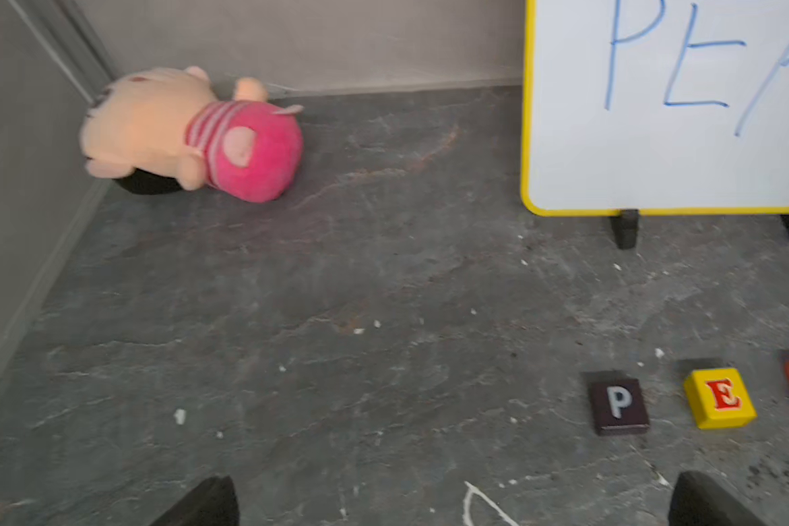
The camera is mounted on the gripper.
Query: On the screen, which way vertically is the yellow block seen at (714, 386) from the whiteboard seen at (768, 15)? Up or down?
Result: down
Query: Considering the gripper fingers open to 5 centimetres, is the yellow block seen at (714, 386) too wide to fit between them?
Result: no
